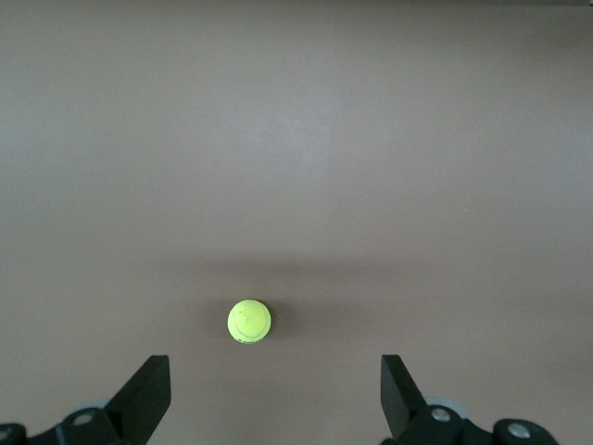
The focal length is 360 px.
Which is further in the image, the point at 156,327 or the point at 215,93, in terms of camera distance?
the point at 156,327

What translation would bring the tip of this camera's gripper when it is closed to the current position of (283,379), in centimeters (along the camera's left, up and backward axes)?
(1.5, -19.3, -43.3)

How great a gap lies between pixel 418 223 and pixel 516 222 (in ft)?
0.520

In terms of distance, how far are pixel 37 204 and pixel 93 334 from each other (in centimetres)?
22.7

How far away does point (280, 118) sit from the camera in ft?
1.814

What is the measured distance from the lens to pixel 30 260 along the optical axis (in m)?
0.575

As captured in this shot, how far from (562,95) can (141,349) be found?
2.573 feet

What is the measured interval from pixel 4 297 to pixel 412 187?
68.4 cm

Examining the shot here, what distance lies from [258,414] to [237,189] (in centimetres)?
37.9

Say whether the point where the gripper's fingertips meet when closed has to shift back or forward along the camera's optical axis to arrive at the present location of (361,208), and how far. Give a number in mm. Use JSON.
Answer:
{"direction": "forward", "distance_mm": 404}

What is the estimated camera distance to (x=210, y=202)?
22.30 inches

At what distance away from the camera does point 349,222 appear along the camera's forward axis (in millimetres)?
570

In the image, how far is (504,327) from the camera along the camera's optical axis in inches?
23.15

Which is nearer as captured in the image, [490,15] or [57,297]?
[490,15]

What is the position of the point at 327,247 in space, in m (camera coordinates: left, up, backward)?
(-0.045, -0.034, -0.574)

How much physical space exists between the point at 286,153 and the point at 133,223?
267 millimetres

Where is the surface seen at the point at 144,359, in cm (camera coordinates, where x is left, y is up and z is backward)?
(25.8, -22.0, -59.2)

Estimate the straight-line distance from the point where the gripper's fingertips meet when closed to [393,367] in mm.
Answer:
55

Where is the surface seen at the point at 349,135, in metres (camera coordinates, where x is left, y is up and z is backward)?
(-0.078, 0.140, -0.556)

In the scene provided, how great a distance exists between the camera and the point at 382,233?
572 millimetres

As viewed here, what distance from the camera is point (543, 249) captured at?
22.64 inches

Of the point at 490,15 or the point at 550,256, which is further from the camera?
the point at 550,256

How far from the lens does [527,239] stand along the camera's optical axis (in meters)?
0.573

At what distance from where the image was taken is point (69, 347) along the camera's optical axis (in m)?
0.590

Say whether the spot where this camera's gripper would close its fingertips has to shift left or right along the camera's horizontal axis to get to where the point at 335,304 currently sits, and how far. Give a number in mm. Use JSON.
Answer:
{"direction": "right", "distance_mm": 70}
